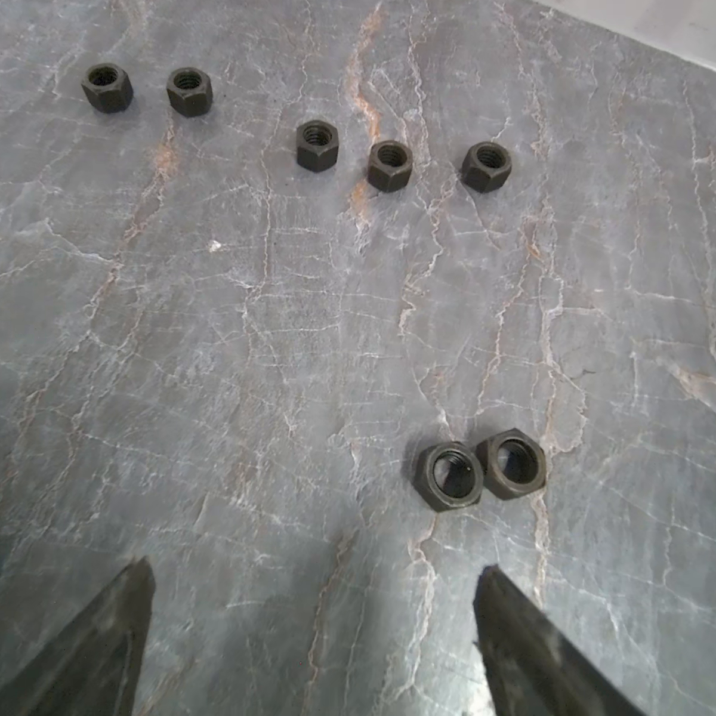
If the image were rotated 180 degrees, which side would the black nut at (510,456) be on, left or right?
left
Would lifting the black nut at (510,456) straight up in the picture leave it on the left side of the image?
no
